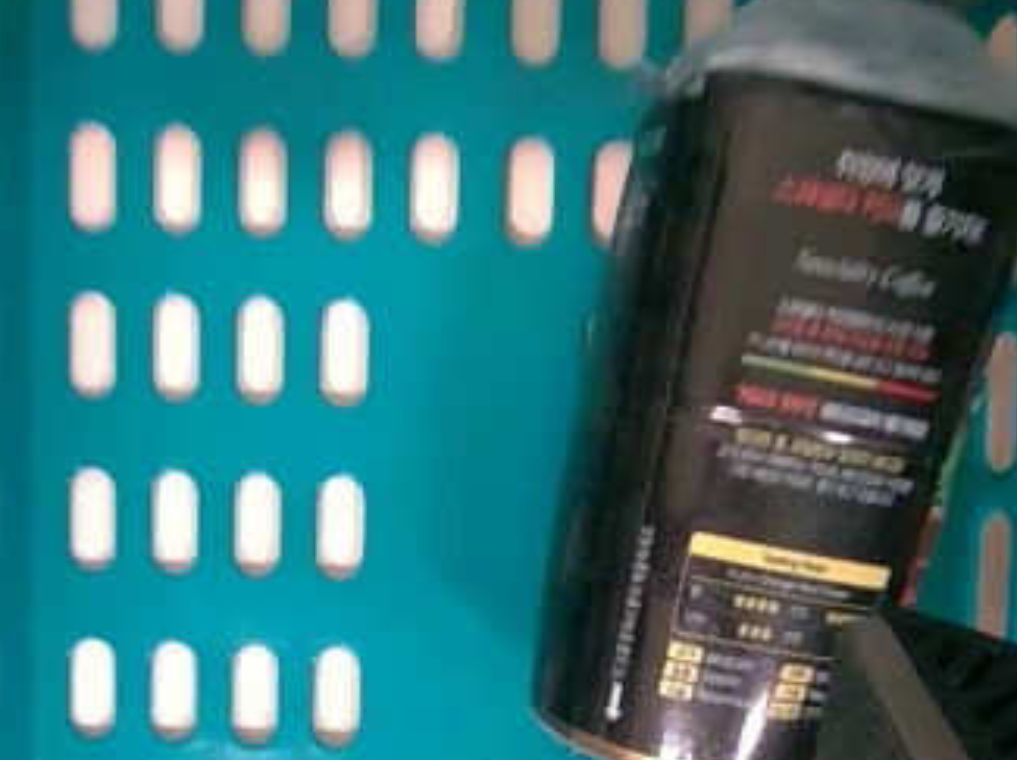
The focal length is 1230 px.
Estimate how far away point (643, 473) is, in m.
0.205
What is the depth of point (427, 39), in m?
0.255
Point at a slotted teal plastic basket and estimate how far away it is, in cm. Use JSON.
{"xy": [39, 229], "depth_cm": 25.7}
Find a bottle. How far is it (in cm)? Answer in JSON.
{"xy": [830, 182], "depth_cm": 19.2}
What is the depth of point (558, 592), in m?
0.223
